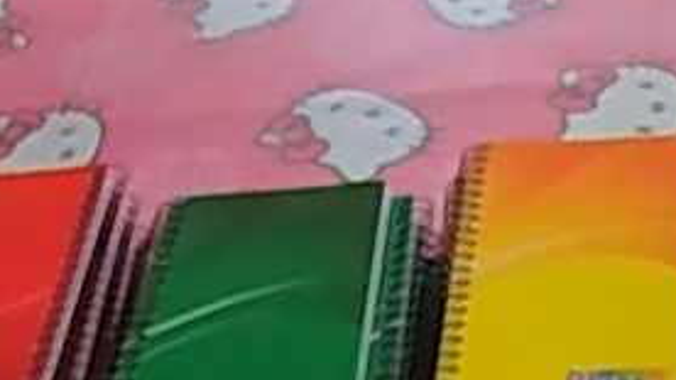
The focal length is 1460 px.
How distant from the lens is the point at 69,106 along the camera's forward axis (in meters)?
0.84

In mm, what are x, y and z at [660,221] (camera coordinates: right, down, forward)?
(109, 11, 488)

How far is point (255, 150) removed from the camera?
793mm

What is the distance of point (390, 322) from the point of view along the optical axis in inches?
18.77

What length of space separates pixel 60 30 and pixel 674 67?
0.37m

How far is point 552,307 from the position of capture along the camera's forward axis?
1.533 ft

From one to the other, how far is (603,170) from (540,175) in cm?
2.3

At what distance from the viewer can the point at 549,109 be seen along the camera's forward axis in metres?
0.79

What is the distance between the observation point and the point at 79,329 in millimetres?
496

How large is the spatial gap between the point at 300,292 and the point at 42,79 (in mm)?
425

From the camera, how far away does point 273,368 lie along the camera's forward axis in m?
0.46

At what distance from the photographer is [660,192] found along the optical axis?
0.50 m

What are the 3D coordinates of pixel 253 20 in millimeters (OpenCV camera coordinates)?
(-50, -101, 883)

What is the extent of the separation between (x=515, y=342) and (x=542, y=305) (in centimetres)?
1.7

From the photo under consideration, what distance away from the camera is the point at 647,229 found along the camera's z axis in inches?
19.16

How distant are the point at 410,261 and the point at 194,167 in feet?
1.01

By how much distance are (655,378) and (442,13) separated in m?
0.46

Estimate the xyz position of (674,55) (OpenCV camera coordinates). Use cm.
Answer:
(18.9, -7.6, 80.8)
